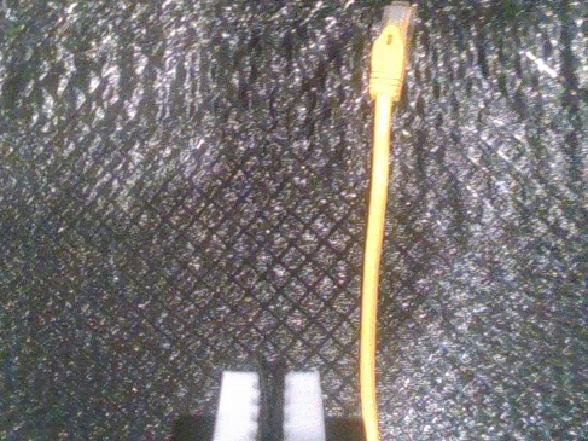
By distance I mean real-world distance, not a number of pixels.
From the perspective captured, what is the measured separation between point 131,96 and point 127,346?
0.102m

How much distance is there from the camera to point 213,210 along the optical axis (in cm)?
29.6

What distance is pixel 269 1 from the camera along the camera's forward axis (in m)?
0.288

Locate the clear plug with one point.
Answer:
(395,18)

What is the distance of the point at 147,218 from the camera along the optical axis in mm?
297

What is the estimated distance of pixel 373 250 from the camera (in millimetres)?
295

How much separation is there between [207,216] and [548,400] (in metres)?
0.155

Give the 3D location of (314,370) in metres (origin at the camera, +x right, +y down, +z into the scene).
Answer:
(0.008, 0.061, 0.299)

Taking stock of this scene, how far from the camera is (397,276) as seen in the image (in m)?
0.296

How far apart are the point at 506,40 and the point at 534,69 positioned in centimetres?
1.5

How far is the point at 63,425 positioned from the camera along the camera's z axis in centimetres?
30.4

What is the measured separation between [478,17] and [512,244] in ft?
0.292

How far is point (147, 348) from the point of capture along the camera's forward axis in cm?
30.1

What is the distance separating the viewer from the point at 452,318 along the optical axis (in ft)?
0.971

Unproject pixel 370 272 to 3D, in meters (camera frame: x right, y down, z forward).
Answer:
(0.031, 0.021, 0.296)
